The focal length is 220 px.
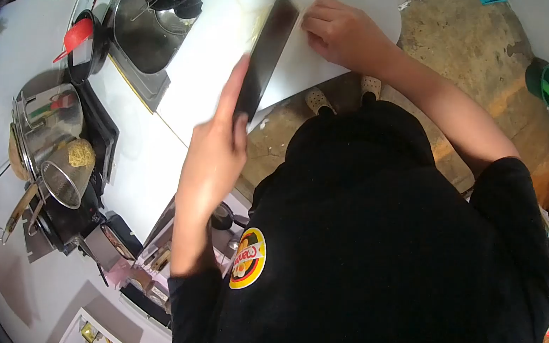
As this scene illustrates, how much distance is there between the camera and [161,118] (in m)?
0.399

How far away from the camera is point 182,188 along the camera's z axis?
22.3 centimetres

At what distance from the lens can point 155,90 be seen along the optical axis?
38.4cm

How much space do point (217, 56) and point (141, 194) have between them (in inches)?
18.92

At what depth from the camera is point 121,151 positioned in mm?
499

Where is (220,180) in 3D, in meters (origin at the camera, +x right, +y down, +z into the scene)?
(-0.055, 0.010, 0.219)

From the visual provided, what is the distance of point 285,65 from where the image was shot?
0.883 feet

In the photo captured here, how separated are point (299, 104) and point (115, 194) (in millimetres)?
1010

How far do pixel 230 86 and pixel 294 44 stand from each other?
0.386ft

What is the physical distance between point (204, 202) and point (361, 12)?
0.272 metres

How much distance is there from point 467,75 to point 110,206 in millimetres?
1868

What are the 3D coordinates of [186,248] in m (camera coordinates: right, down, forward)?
(-0.113, 0.096, 0.248)

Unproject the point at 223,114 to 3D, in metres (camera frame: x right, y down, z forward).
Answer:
(-0.051, -0.057, 0.207)

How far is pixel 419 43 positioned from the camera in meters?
0.793

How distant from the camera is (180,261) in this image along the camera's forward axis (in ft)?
0.861

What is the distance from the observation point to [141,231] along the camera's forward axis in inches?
27.39

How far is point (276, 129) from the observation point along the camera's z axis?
1.315m
